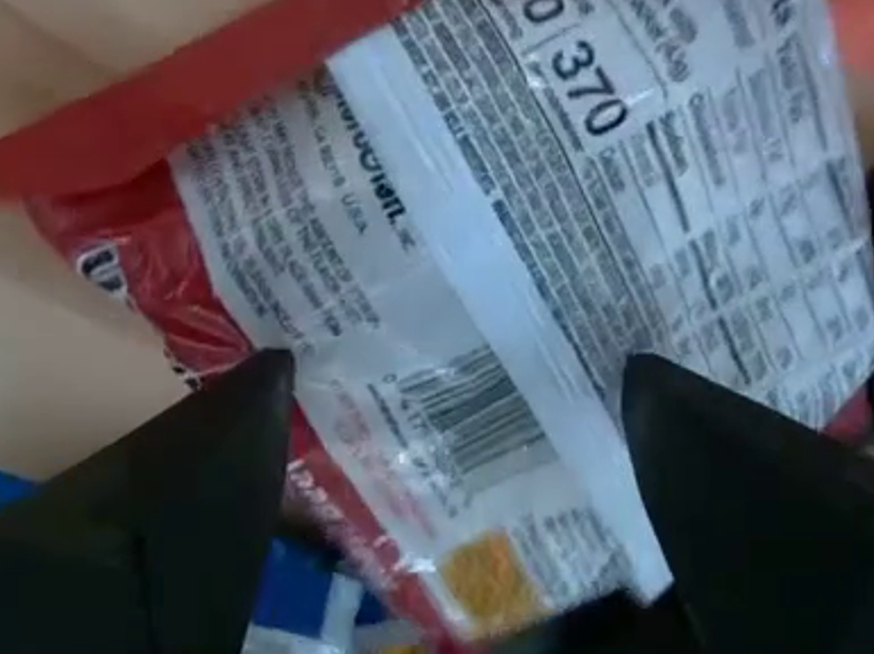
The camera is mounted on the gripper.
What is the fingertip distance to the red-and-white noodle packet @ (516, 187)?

0.030 metres

